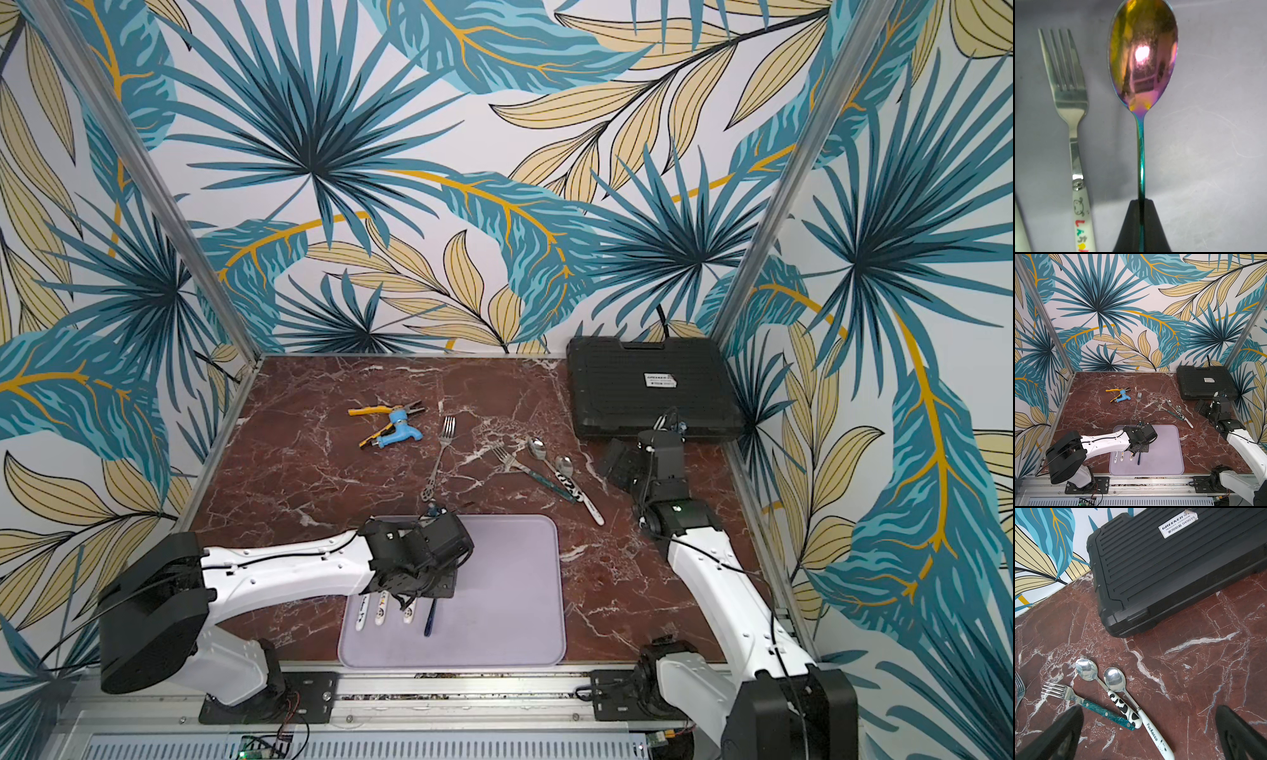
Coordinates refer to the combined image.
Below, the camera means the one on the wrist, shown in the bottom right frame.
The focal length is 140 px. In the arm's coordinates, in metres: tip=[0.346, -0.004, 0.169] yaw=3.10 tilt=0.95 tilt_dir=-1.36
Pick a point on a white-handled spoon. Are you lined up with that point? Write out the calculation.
White-handled spoon: at (1152, 728)
Spot straight below the gripper: (1181, 708)
Offset right in the image: about -0.044 m
Offset up in the image: about -0.027 m
Image right, in the arm's axes = (cos(yaw), sin(yaw)) = (cos(3.10), sin(3.10)) = (-0.999, 0.042)
Image up, in the arm's axes = (-sin(yaw), cos(yaw)) = (-0.042, -0.999)
Move = offset right * image right + offset up * image up = -0.044 * (-0.999, 0.042) + (-0.027) * (-0.042, -0.999) = (0.045, 0.025) m
New position = tip + move = (0.346, -0.004) + (0.045, 0.025) = (0.391, 0.021) m
Distance to move = sqrt(0.045^2 + 0.025^2) = 0.051 m
Lined up (within 0.02 m)? 0.051 >= 0.02, so no
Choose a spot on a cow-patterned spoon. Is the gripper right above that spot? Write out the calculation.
Cow-patterned spoon: at (1119, 702)
Spot straight below the gripper: (1181, 708)
Offset right in the image: about -0.105 m
Offset up in the image: about 0.008 m
Image right, in the arm's axes = (cos(yaw), sin(yaw)) = (cos(3.10), sin(3.10)) = (-0.999, 0.042)
Image up, in the arm's axes = (-sin(yaw), cos(yaw)) = (-0.042, -0.999)
Move = offset right * image right + offset up * image up = -0.105 * (-0.999, 0.042) + 0.008 * (-0.042, -0.999) = (0.105, -0.012) m
New position = tip + move = (0.346, -0.004) + (0.105, -0.012) = (0.451, -0.016) m
Distance to move = sqrt(0.105^2 + (-0.012)^2) = 0.106 m
Lined up (within 0.02 m)? 0.106 >= 0.02, so no
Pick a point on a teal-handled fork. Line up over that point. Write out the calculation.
Teal-handled fork: at (1089, 704)
Spot straight below the gripper: (1181, 708)
Offset right in the image: about -0.171 m
Offset up in the image: about 0.003 m
Image right, in the arm's axes = (cos(yaw), sin(yaw)) = (cos(3.10), sin(3.10)) = (-0.999, 0.042)
Image up, in the arm's axes = (-sin(yaw), cos(yaw)) = (-0.042, -0.999)
Move = offset right * image right + offset up * image up = -0.171 * (-0.999, 0.042) + 0.003 * (-0.042, -0.999) = (0.171, -0.010) m
New position = tip + move = (0.346, -0.004) + (0.171, -0.010) = (0.517, -0.014) m
Distance to move = sqrt(0.171^2 + (-0.010)^2) = 0.171 m
Lined up to begin with (within 0.02 m)? 0.171 >= 0.02, so no
